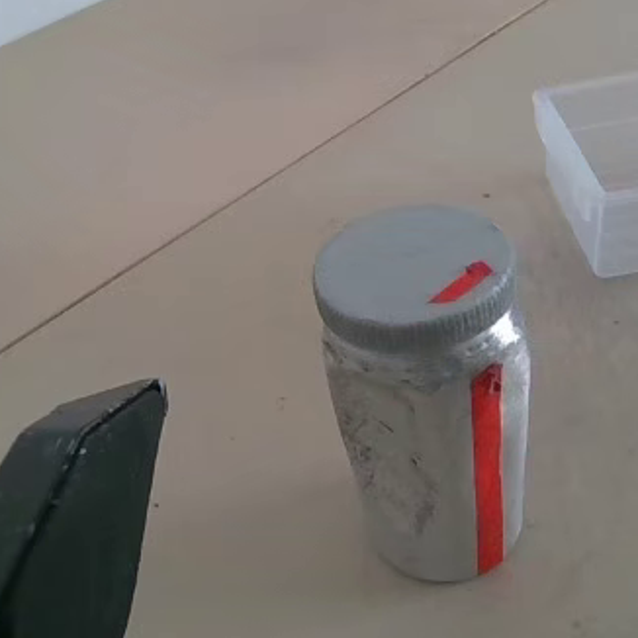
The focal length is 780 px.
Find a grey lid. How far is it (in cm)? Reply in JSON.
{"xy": [378, 278], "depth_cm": 18.3}
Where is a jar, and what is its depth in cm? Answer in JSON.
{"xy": [427, 349], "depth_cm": 17.5}
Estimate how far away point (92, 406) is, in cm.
8.7
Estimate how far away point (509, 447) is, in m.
0.20
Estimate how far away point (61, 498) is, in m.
0.07
